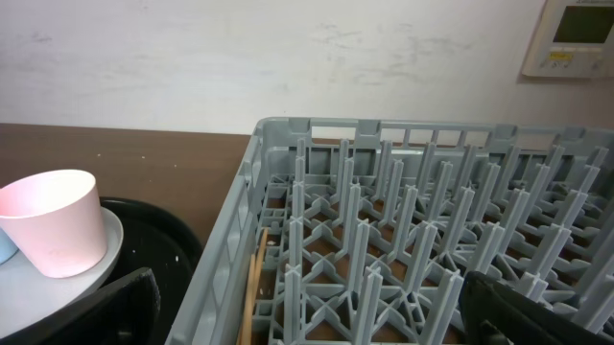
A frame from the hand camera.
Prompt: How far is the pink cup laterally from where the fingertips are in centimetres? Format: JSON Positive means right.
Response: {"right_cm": -22}

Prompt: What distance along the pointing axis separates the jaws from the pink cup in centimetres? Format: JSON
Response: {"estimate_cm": 14}

